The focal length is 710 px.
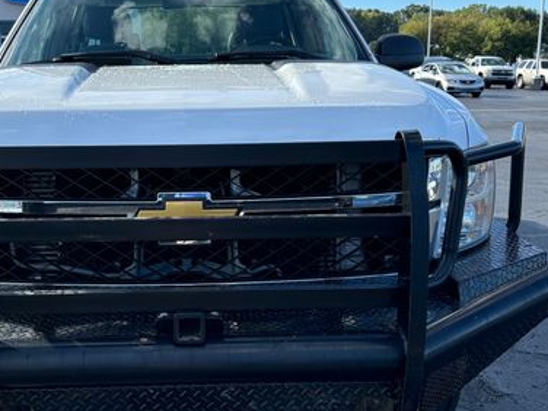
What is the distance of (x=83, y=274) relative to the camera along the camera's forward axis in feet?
6.60

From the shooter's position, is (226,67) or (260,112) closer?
(260,112)

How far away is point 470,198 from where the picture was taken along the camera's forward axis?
8.17 ft

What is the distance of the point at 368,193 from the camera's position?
6.80 feet

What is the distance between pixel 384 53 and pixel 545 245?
3.16 m

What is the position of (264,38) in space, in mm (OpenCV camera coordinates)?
(-50, -822, 3543)

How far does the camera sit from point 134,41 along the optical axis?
339cm

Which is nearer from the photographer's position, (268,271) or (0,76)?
(268,271)

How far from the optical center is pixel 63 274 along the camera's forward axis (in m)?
2.02

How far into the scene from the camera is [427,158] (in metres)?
2.03

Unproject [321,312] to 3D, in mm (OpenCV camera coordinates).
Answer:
(132, 304, 2045)

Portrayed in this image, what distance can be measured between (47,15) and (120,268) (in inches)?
82.3

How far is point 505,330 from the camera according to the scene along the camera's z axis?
7.56 feet

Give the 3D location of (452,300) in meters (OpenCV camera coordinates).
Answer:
(0.52, 0.28, 2.15)

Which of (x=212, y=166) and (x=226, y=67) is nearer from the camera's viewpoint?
(x=212, y=166)

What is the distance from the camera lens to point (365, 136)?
2.04 m

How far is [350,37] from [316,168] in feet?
5.89

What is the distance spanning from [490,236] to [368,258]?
0.79 meters

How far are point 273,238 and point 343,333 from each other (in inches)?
13.1

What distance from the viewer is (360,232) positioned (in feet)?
6.27

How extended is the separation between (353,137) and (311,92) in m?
0.32
